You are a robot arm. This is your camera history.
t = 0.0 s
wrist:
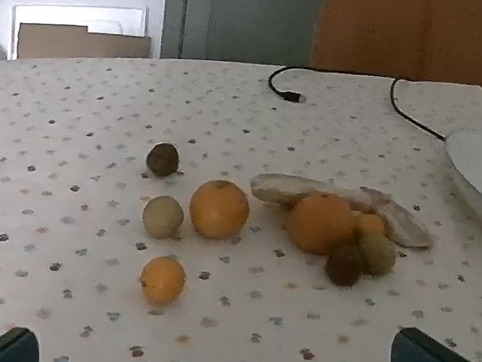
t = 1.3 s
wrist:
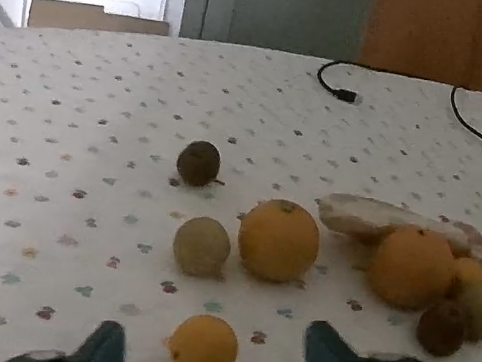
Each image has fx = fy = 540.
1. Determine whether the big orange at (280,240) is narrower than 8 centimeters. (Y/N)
Y.
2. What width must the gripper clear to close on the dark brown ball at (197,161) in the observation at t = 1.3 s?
2.5 centimeters.
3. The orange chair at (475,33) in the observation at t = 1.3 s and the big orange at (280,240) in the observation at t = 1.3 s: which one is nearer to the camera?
The big orange.
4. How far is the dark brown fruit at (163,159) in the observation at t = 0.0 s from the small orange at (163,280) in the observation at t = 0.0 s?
13.6 centimeters.
